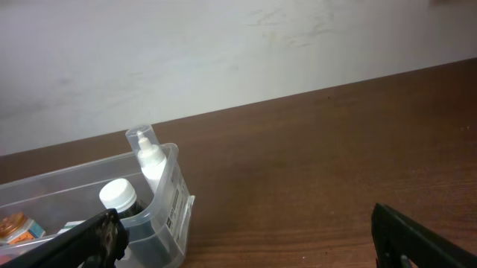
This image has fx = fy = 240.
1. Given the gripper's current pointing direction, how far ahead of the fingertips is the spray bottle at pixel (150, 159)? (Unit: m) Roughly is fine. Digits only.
0.16
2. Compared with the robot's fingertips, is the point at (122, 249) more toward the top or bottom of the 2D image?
bottom
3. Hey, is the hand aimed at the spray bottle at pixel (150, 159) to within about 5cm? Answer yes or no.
no
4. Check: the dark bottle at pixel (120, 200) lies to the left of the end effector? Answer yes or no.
yes
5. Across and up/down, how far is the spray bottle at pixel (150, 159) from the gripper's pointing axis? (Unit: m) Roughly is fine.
left by 0.10 and down by 0.07
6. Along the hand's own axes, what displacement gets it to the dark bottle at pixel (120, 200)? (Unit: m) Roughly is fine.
left by 0.11, down by 0.08 and forward by 0.11
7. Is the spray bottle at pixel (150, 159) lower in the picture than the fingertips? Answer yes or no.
no
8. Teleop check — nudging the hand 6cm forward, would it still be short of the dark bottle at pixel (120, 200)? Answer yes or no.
yes
